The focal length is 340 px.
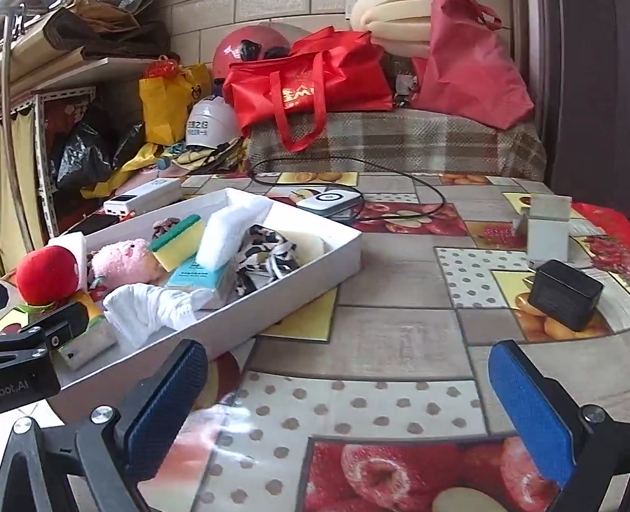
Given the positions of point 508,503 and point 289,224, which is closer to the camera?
point 508,503

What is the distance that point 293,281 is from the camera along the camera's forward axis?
10.18 inches

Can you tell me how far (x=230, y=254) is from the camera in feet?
0.910

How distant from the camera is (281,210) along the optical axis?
37.5 cm

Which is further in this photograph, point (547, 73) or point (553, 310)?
point (547, 73)

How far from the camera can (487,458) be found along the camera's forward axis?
0.144 meters

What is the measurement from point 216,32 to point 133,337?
1.136m

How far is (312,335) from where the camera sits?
0.835 feet

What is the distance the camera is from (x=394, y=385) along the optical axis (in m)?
0.204

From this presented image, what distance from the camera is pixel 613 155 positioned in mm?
558

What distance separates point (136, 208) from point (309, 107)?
0.431 meters

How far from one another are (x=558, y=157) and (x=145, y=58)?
1201mm

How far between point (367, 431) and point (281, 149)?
0.717 metres

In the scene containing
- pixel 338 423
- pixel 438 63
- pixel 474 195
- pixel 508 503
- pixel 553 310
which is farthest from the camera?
pixel 438 63

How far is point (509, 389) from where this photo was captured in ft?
0.284

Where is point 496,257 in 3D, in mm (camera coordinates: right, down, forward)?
(206, 3, 346)

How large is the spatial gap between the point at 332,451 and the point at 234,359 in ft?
0.328

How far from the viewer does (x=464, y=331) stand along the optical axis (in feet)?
0.804

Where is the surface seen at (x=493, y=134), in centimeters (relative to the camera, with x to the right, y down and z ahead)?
(38.3, -26.4, 62.8)

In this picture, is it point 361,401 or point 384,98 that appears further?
point 384,98

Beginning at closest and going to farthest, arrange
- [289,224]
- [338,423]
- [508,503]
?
[508,503]
[338,423]
[289,224]

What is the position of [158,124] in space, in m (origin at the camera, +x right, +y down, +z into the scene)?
(-0.480, -0.387, 0.884)

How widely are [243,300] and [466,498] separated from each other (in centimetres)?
18.4
